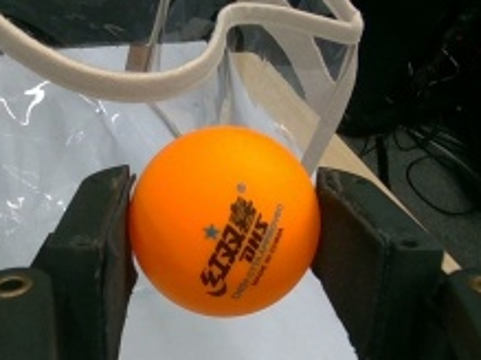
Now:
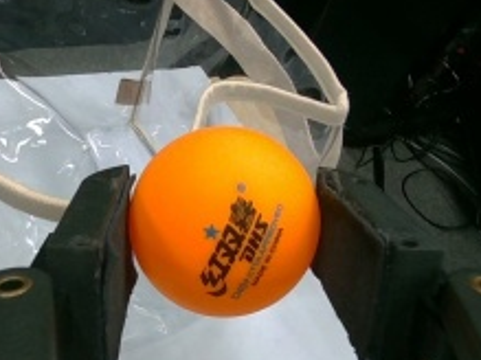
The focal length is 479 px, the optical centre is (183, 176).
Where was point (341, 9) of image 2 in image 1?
out of view
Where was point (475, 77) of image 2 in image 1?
[475, 64]
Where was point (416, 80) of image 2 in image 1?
[416, 68]
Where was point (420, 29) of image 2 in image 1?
[418, 15]
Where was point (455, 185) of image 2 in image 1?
[459, 172]
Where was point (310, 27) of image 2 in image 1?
hidden
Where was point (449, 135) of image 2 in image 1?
[450, 123]
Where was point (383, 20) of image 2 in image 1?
[381, 8]
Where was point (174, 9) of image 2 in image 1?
out of view
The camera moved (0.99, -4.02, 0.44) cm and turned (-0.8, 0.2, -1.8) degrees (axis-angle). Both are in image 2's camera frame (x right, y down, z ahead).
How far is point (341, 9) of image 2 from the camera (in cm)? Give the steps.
In image 1: out of view, so can't triangulate
Depth by eye ≈ 137.6 cm
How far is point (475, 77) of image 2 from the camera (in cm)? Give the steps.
In image 1: (475, 64)
Lens distortion: small
Without the rotation = (475, 64) rotated by (0.8, -0.2, 1.8) degrees = (477, 66)
Disparity in y = 66 − 77 = -11 px
Pixels from centre = 66 − 176 = -110 px
Depth = (focal length × move down − pixels from centre × move ahead) ÷ disparity = (479 × (-4.02) − (-110) × 0.44) ÷ (-11) = (-1925.58 − (-48.4)) ÷ (-11) = -1877.18 ÷ (-11) = 170.7 cm
